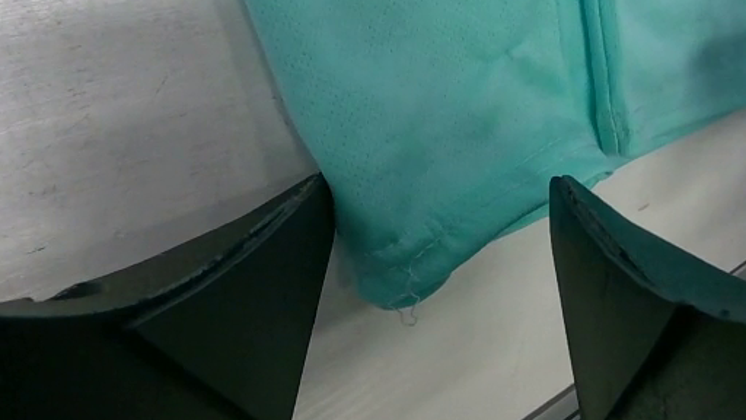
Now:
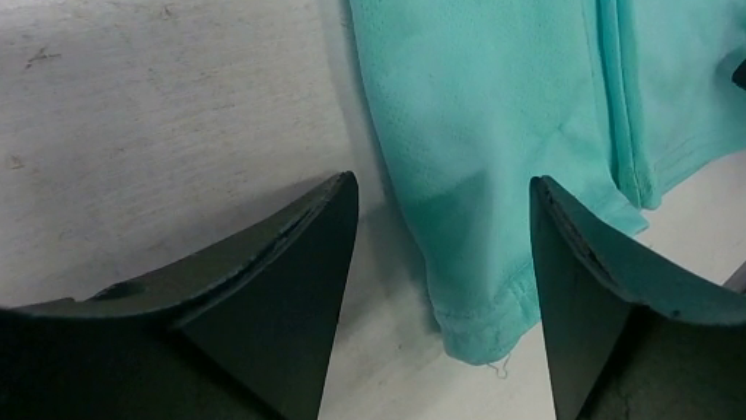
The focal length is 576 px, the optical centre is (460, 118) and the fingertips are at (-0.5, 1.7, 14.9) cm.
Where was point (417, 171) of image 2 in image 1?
[317, 91]
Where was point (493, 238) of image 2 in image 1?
[413, 172]
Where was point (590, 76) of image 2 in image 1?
out of view
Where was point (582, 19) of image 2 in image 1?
out of view
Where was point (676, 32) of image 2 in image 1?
out of view
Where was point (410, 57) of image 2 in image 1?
out of view
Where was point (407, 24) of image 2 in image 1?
out of view
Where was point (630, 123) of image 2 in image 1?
[606, 54]
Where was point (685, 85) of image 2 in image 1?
[693, 16]
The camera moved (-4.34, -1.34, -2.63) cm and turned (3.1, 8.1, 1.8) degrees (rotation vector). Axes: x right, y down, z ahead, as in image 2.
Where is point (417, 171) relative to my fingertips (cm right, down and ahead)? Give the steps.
Match in image 1: (317, 91)
Lens distortion: small
With the camera's turn undone = (317, 91) rotated by (-3.1, -8.1, -1.8) degrees = (227, 128)
Disparity in x = 227 - 417 = -190 px
Pixels from centre = 227 - 460 = -233 px
Depth = (focal length * move right - pixels from centre * move ahead) / disparity = (576 * (-4.34) - (-233) * (-2.63)) / (-190) = (-2499.84 - 612.79) / (-190) = -3112.63 / (-190) = 16.4 cm
Right of the camera = (x - centre x) * depth / focal length = (417 - 460) * 16.4 / 576 = -1.2 cm
Down from the camera = (y - centre y) * depth / focal length = (171 - 118) * 16.4 / 576 = 1.5 cm
Offset = (right, down, depth) - fingertips = (-1.2, 1.5, 16.4) - (-0.5, 1.7, 14.9) = (-0.7, -0.2, 1.5) cm
Between the fingers? maybe
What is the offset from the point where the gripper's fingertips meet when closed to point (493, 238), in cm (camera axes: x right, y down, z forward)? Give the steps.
Match in image 1: (413, 172)
Lens distortion: small
With the camera's turn undone = (413, 172) rotated by (-3.1, -8.1, -1.8) degrees = (331, 208)
Disparity in x = 331 - 493 = -162 px
Pixels from centre = 331 - 460 = -129 px
Depth = (focal length * move right - pixels from centre * move ahead) / disparity = (576 * (-4.34) - (-129) * (-2.63)) / (-162) = (-2499.84 - 339.27) / (-162) = -2839.11 / (-162) = 17.5 cm
Right of the camera = (x - centre x) * depth / focal length = (493 - 460) * 17.5 / 576 = 1.0 cm
Down from the camera = (y - centre y) * depth / focal length = (238 - 118) * 17.5 / 576 = 3.6 cm
Offset = (right, down, depth) - fingertips = (1.0, 3.6, 17.5) - (-0.5, 1.7, 14.9) = (1.5, 1.9, 2.6) cm
Between the fingers? no
